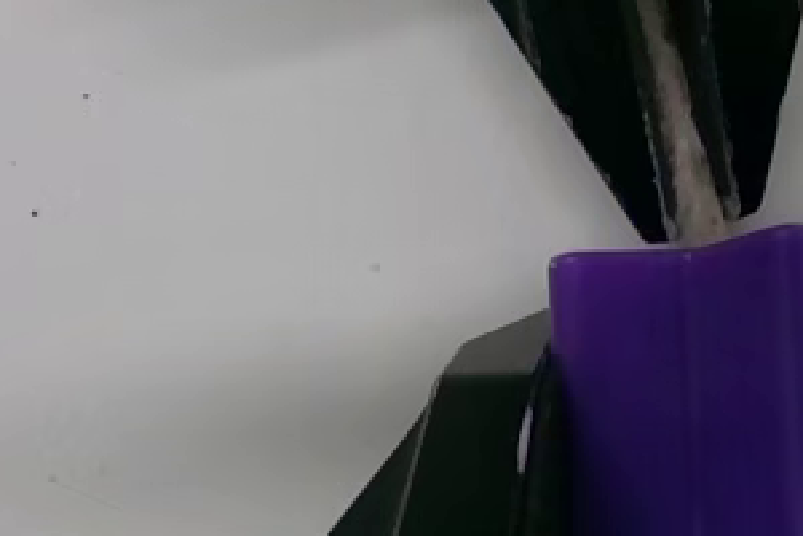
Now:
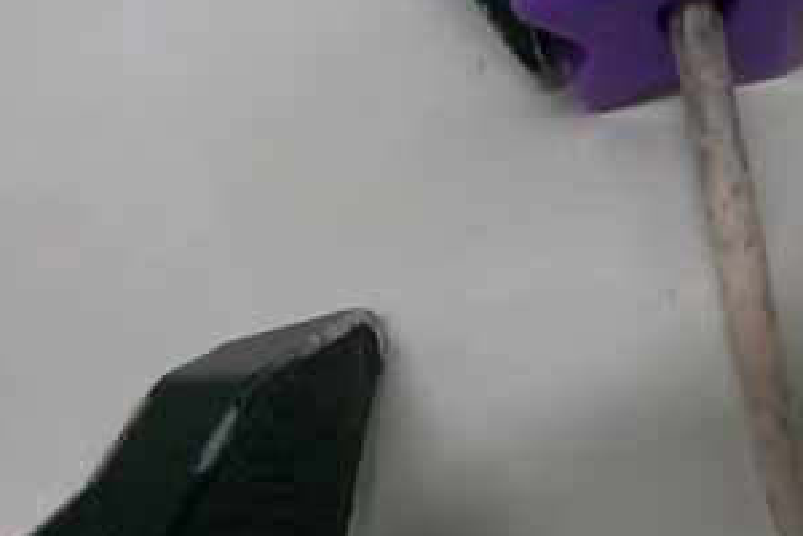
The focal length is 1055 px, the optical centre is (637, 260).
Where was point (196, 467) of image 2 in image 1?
on the gripper
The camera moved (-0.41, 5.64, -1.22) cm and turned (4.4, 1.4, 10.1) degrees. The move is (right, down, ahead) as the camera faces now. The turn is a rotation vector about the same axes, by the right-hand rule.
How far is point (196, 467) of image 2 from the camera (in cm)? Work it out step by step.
Match in image 1: it moves with the camera, so can't triangulate
Depth ≈ 6.5 cm
